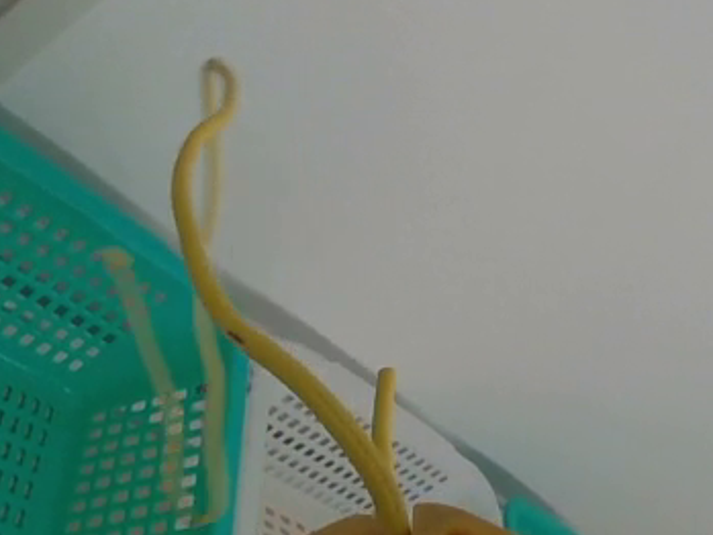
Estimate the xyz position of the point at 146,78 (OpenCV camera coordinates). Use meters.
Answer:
(-0.113, -0.102, 0.431)

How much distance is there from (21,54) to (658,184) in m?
0.367

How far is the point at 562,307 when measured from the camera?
0.559 metres

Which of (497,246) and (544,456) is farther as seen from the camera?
(544,456)

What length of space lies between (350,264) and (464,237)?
0.257 feet

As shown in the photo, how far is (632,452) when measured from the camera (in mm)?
711

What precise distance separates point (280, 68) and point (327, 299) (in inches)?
7.35

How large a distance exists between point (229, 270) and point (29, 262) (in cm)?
15.4

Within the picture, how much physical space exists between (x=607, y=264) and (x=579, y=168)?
9.0cm

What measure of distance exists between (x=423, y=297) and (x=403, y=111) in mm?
159

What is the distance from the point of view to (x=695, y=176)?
46.6 cm

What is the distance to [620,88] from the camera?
1.385 feet

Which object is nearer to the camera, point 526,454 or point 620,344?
point 620,344

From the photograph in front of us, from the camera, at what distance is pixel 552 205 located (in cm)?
48.6

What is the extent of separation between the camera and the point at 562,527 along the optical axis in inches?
27.38

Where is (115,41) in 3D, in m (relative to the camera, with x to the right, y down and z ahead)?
(-0.125, -0.117, 0.415)

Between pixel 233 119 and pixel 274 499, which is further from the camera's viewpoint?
pixel 274 499

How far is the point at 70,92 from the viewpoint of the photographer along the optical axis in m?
0.440

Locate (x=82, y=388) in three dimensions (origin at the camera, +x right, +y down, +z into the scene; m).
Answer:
(-0.155, 0.069, 0.459)

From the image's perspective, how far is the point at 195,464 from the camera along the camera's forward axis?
1.324 feet

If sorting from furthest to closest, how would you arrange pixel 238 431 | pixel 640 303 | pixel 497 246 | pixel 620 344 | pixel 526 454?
pixel 526 454 > pixel 620 344 > pixel 640 303 > pixel 497 246 > pixel 238 431

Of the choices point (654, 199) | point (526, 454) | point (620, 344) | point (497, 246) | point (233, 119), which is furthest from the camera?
point (526, 454)

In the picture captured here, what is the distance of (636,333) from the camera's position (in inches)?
22.82
